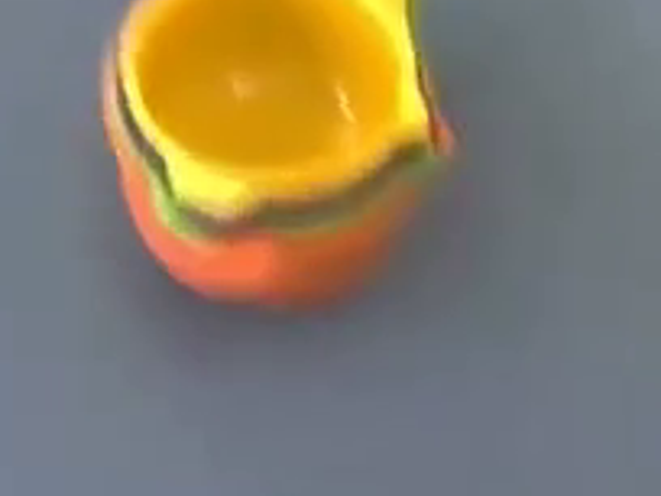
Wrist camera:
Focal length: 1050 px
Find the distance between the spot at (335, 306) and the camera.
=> ~32 centimeters
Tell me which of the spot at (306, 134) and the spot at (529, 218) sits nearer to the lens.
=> the spot at (306, 134)
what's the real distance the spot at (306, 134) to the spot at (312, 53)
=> ~2 centimeters
